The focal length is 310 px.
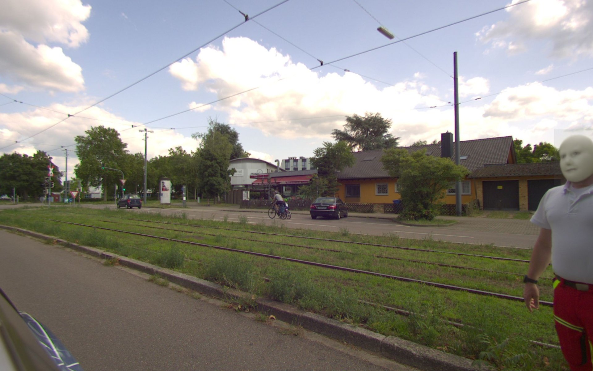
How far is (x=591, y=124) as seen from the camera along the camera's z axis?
1562 millimetres

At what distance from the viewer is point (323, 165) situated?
32702 millimetres

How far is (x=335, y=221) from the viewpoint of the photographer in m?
18.7

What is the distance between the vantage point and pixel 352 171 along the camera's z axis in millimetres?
36190

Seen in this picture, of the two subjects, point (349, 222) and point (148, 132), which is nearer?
point (349, 222)

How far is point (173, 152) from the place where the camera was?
71399 mm

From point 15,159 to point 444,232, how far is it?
3788 inches

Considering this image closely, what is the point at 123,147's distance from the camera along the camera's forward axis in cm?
7672

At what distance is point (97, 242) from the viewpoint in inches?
312

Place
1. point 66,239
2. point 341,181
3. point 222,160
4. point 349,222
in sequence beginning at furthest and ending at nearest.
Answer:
1. point 222,160
2. point 341,181
3. point 349,222
4. point 66,239

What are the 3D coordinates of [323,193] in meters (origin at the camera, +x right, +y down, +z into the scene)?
(3.26, 0.93, 31.68)

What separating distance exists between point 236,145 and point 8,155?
55.9 metres

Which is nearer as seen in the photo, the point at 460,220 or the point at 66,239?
the point at 66,239

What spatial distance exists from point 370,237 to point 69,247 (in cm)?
868

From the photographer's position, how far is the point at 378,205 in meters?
33.2

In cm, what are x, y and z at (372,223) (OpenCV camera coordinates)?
(465, 218, 1769)

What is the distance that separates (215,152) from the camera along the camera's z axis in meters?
47.1

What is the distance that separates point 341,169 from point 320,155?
274cm

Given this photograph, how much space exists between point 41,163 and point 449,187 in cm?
9446

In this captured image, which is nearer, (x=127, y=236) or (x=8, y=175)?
(x=127, y=236)

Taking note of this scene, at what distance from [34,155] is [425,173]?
9536 cm

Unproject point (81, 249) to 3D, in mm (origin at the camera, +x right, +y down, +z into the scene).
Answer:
(-5290, 1577, 7748)

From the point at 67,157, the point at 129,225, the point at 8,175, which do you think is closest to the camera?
the point at 129,225
